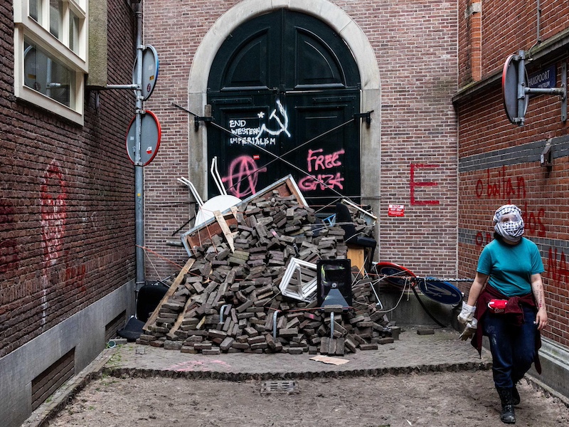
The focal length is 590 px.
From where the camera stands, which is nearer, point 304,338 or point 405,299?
point 304,338

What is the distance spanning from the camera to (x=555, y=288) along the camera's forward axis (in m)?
6.95

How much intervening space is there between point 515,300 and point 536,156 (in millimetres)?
2813

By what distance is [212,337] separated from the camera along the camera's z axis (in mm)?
8785

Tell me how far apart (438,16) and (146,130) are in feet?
19.7

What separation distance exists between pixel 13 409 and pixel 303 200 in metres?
6.27

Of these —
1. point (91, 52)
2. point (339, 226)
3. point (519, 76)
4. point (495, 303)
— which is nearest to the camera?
point (495, 303)

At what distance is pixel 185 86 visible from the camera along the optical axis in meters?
11.7

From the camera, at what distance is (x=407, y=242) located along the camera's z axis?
11.2 m

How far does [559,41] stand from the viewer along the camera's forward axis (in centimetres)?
672

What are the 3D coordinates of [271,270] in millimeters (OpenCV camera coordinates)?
(-207, 910, 9408)

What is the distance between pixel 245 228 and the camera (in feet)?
32.9

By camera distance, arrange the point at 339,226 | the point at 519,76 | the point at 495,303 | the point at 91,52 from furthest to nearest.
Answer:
the point at 339,226
the point at 91,52
the point at 519,76
the point at 495,303

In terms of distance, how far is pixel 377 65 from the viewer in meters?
11.3

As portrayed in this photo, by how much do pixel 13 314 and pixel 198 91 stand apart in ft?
22.4

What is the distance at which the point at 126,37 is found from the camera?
10782 millimetres

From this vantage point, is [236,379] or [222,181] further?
[222,181]

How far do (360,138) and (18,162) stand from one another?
6833 mm

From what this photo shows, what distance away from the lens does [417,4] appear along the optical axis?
1112 cm

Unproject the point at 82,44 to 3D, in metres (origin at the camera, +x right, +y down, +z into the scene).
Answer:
(-2.71, -2.27, 8.03)

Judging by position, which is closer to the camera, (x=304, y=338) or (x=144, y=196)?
(x=304, y=338)

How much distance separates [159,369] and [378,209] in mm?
5372

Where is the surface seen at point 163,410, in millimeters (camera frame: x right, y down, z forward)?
(-1286, 2107, 6356)
